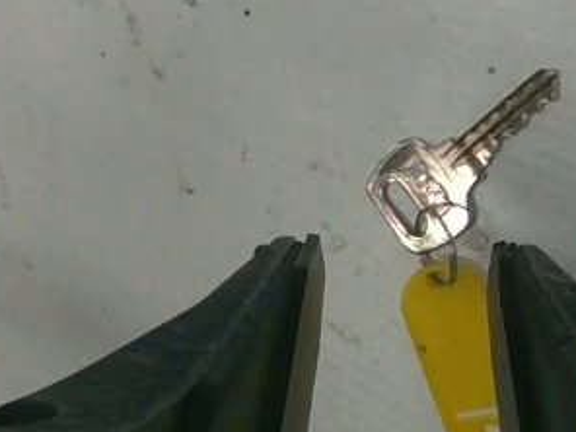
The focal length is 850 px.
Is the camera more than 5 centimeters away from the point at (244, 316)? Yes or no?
yes
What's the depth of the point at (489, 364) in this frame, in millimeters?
189 millimeters
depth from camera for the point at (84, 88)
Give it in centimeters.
24.3 centimeters
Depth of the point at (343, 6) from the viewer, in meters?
0.194 meters
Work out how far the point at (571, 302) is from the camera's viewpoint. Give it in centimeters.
10.8 centimeters
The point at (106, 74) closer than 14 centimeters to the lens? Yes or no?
no
